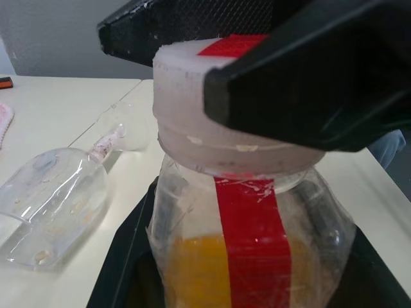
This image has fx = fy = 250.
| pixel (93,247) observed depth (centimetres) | 20.1 |
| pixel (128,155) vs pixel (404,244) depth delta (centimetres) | 11.3 |
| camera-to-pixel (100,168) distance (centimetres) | 24.3 |
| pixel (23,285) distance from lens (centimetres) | 17.8 |
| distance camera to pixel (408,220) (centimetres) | 22.6 |
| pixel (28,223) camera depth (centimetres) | 21.4 |
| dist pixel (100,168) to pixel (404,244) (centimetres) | 27.6 |
